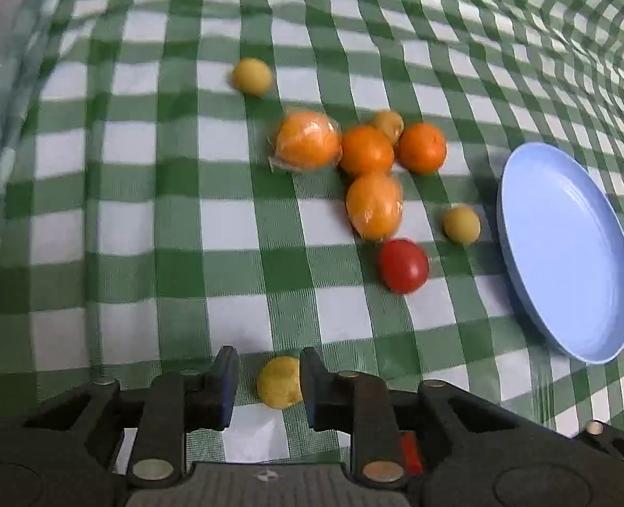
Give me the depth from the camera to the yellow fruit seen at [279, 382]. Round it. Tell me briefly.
I'd say 18 centimeters.

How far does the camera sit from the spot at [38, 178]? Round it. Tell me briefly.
It's 19 centimeters away.

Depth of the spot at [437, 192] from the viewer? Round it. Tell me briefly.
It's 28 centimeters away.

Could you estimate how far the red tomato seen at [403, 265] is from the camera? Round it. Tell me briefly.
Depth: 22 centimeters.

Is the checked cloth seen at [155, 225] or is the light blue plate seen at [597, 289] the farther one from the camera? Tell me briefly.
The light blue plate, I'd say.

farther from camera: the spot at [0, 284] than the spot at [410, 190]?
no

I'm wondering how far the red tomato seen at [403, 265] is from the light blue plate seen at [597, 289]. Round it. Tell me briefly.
23 centimeters or so.

